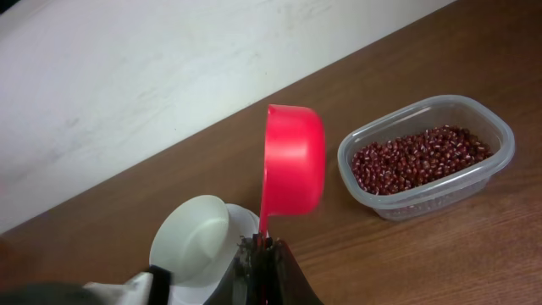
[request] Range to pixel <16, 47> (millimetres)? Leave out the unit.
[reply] 530
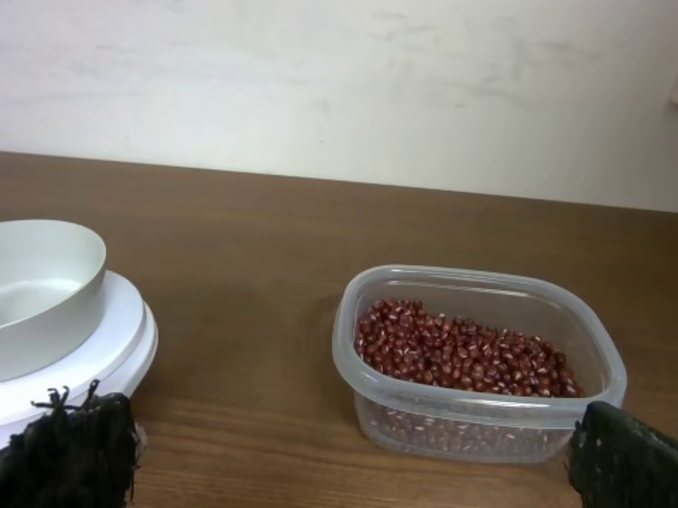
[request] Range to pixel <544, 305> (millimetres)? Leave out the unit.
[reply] 304
